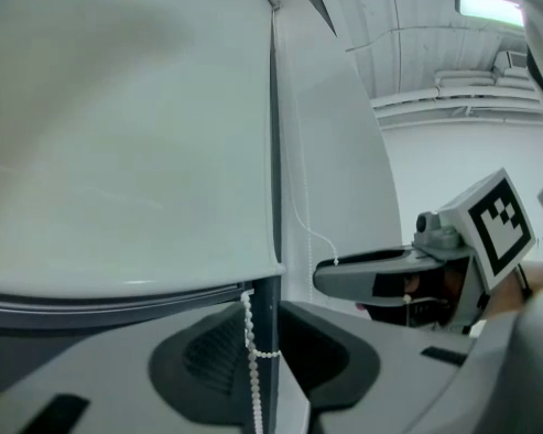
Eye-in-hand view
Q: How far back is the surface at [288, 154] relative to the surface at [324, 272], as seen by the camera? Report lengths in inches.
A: by 9 in
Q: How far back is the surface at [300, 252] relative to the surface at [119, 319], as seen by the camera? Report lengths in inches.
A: by 9 in
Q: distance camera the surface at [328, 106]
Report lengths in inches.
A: 14 in, roughly.
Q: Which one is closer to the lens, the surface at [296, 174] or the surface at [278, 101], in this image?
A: It's the surface at [296, 174].
